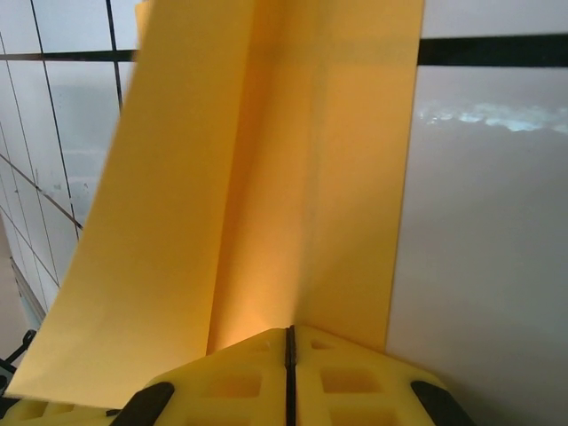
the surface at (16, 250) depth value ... 51.5 centimetres
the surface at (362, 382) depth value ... 7.0 centimetres
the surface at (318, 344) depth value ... 8.0 centimetres
